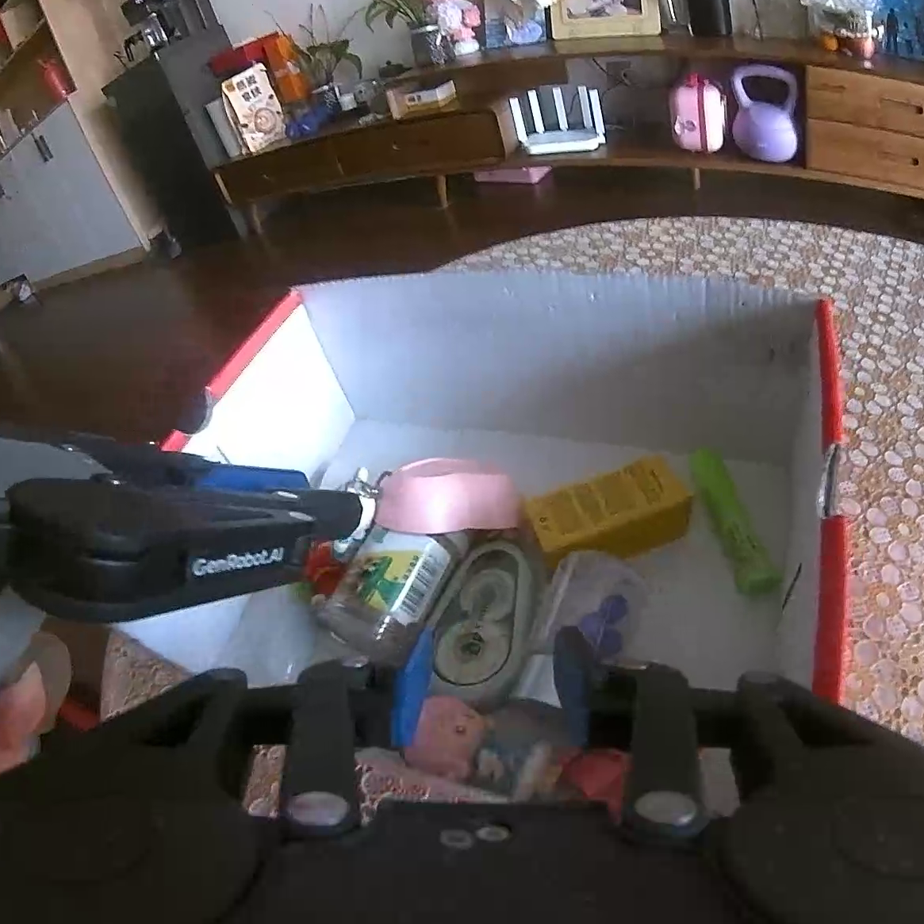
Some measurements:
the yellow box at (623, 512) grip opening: 0.039 meters
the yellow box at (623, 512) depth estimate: 0.253 meters
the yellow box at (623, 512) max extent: 0.070 meters
